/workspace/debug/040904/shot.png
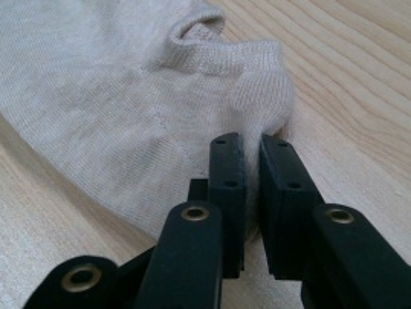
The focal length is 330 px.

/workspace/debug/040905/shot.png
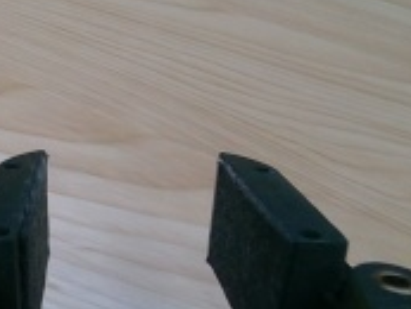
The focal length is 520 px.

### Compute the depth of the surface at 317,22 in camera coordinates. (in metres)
0.266m

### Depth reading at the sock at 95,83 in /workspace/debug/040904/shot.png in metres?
0.115m

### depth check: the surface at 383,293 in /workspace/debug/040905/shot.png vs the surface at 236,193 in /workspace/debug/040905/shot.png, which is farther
the surface at 236,193 in /workspace/debug/040905/shot.png

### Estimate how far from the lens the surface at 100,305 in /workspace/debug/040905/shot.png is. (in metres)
0.140m

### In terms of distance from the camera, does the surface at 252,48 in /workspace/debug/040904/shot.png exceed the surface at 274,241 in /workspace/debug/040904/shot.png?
yes

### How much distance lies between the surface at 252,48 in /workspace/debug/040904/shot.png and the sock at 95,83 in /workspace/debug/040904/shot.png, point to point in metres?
0.060m

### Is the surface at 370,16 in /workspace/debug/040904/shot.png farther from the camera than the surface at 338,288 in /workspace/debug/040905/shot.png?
yes

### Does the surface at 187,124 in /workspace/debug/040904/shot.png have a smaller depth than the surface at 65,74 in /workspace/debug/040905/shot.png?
yes

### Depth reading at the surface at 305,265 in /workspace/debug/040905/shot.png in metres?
0.076m

